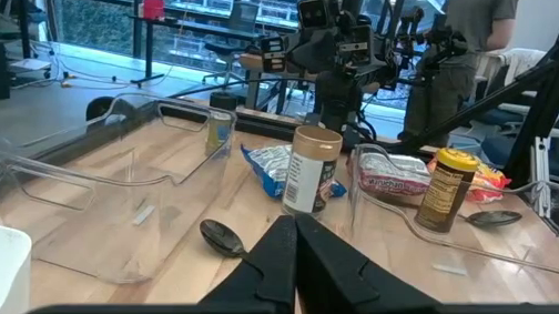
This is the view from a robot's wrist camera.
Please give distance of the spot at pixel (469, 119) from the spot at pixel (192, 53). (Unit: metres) approximately 4.57m
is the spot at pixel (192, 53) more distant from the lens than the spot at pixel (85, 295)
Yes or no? yes
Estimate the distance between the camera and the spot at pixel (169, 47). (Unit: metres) approximately 4.78m
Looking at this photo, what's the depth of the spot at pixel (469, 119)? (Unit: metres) approximately 0.68m
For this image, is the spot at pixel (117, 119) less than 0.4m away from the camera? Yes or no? no
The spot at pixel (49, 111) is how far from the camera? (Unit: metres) approximately 3.11m
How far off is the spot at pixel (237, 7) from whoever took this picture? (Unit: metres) approximately 4.52m
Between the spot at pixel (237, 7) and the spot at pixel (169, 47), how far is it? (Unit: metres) approximately 1.07m
